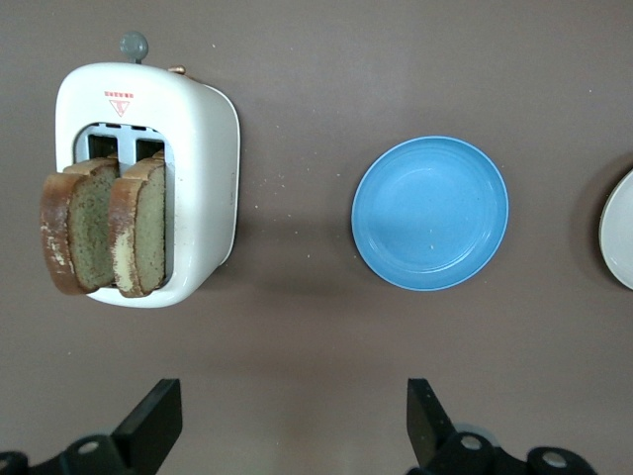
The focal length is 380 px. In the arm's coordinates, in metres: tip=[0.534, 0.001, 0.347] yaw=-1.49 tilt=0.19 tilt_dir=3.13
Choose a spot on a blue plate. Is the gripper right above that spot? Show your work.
Blue plate: at (429, 210)
Where the gripper would land: (316, 215)
Gap right in the image: about 0.148 m
Gap up in the image: about 0.006 m
Image right, in the arm's axes = (cos(yaw), sin(yaw)) = (cos(-1.49), sin(-1.49)) = (0.081, -0.997)
Image up, in the arm's axes = (-sin(yaw), cos(yaw)) = (0.997, 0.081)
Move = gap right * image right + gap up * image up = 0.148 * (0.081, -0.997) + 0.006 * (0.997, 0.081) = (0.018, -0.147) m
Target = tip + move = (0.534, 0.001) + (0.018, -0.147) = (0.552, -0.146) m
Distance to move = sqrt(0.018^2 + (-0.147)^2) = 0.148 m
Lined up (within 0.02 m)? 0.148 >= 0.02, so no
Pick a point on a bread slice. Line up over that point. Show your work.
Bread slice: at (75, 195)
Where the gripper would land: (316, 215)
Gap right in the image: about -0.169 m
Gap up in the image: about 0.065 m
Image right, in the arm's axes = (cos(yaw), sin(yaw)) = (cos(-1.49), sin(-1.49)) = (0.081, -0.997)
Image up, in the arm's axes = (-sin(yaw), cos(yaw)) = (0.997, 0.081)
Move = gap right * image right + gap up * image up = -0.169 * (0.081, -0.997) + 0.065 * (0.997, 0.081) = (0.051, 0.174) m
Target = tip + move = (0.534, 0.001) + (0.051, 0.174) = (0.585, 0.175) m
Distance to move = sqrt(0.051^2 + 0.174^2) = 0.181 m
Already lined up (within 0.02 m)? 0.181 >= 0.02, so no
